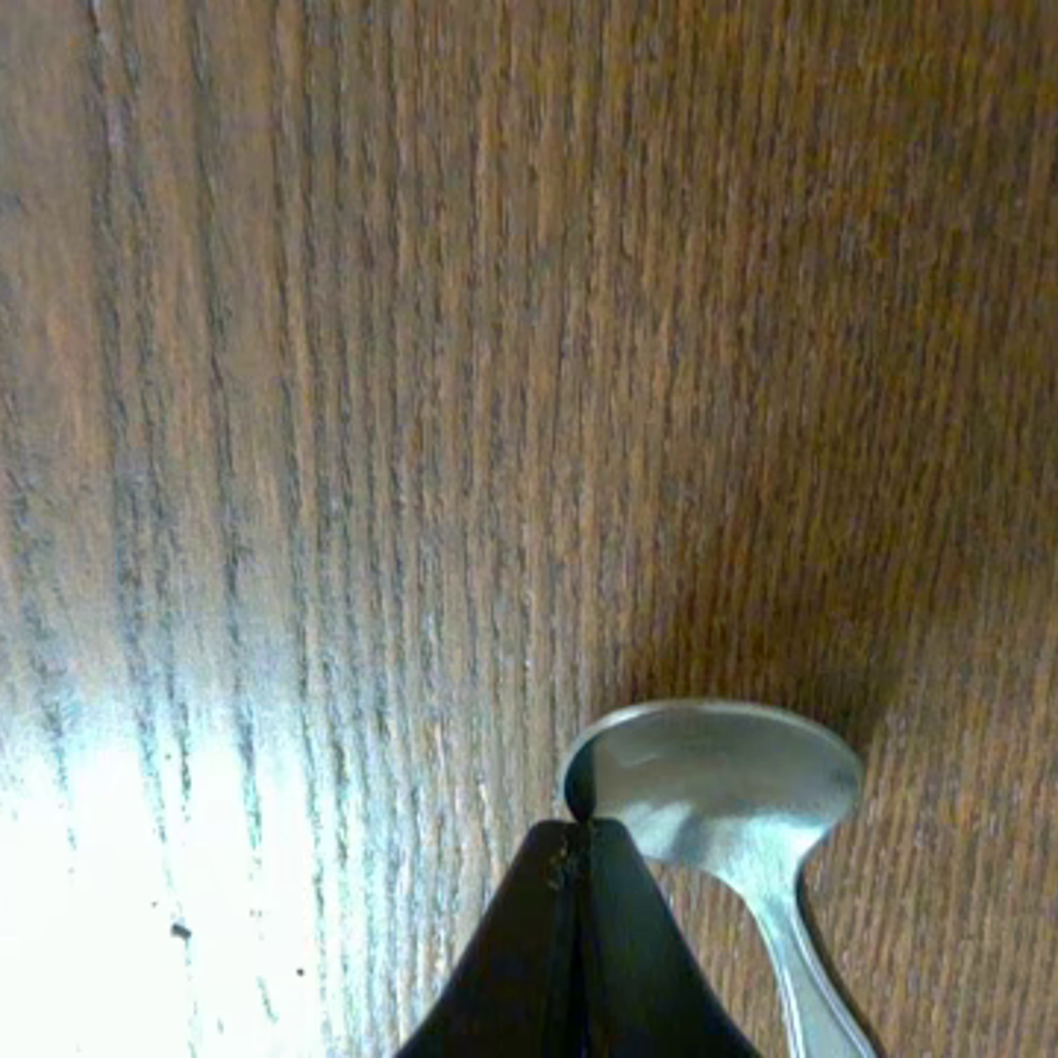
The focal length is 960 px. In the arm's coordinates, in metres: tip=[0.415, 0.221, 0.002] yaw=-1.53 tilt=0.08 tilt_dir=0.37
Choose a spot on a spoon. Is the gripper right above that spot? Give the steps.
Spoon: pixel (724, 777)
Where the gripper would land: (582, 813)
Gap right in the picture ≈ 0.015 m
Gap up in the picture ≈ 0.006 m
Picture right, in the arm's axes = (cos(yaw), sin(yaw)) = (cos(-1.53), sin(-1.53)) = (0.041, -0.999)
Picture up, in the arm's axes = (-sin(yaw), cos(yaw)) = (0.999, 0.041)
Move = gap right · picture right + gap up · picture up = 0.015 · (0.041, -0.999) + 0.006 · (0.999, 0.041) = (0.007, -0.015) m
New position = tip + move = (0.415, 0.221) + (0.007, -0.015) = (0.422, 0.206) m
Distance to move = √(0.007² + (-0.015)²) = 0.017 m
Lined up (within 0.02 m)? 0.017 < 0.02, so yes
